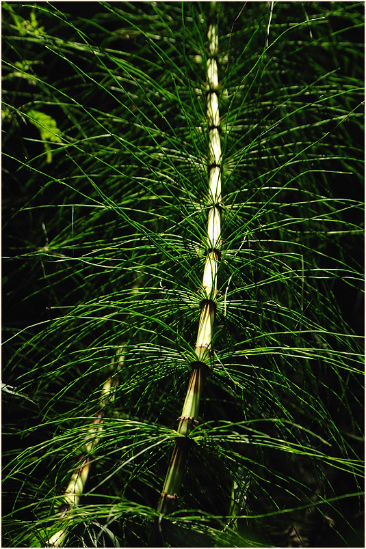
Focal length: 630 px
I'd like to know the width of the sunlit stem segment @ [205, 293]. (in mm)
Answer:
13 millimeters
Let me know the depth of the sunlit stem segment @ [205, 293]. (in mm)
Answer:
585 millimeters
